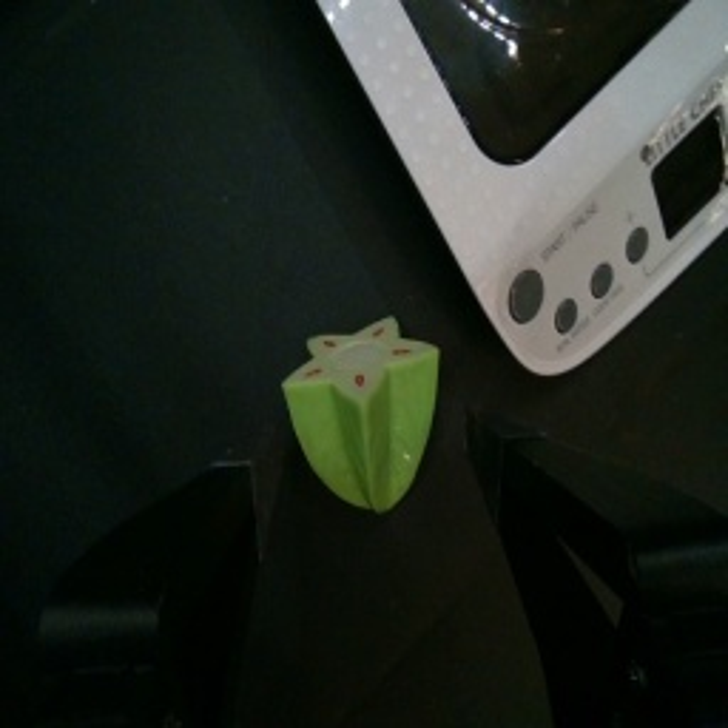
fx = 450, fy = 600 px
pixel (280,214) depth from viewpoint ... 0.151 m
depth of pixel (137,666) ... 0.068 m
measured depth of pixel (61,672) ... 0.068 m
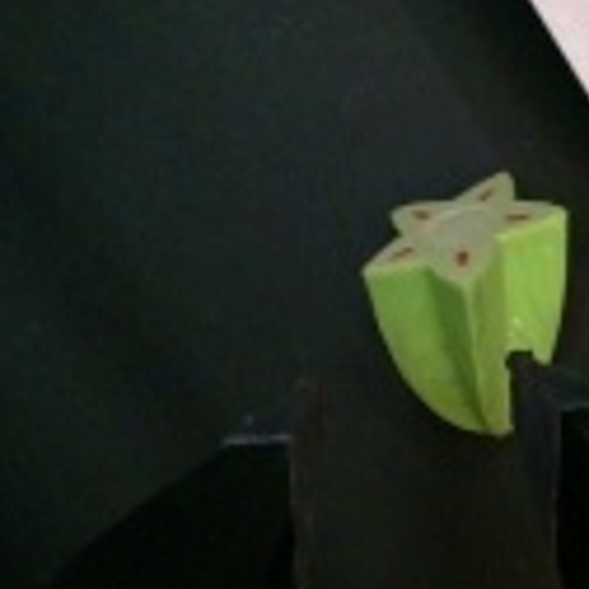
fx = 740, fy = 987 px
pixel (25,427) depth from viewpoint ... 0.210 m
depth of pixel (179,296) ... 0.199 m
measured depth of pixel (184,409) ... 0.202 m
